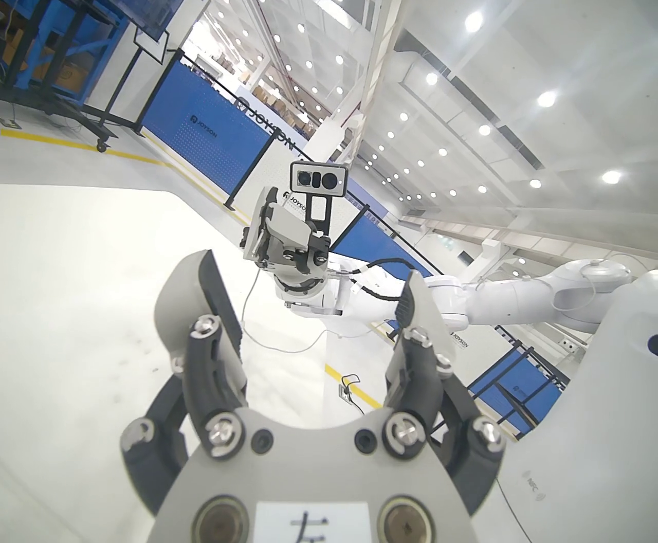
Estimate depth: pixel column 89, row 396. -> about 0.213 metres
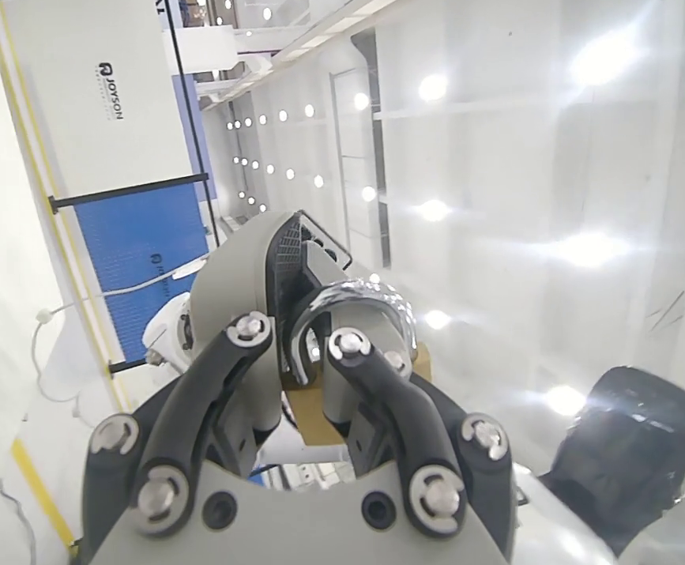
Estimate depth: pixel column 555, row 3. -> about 2.808 metres
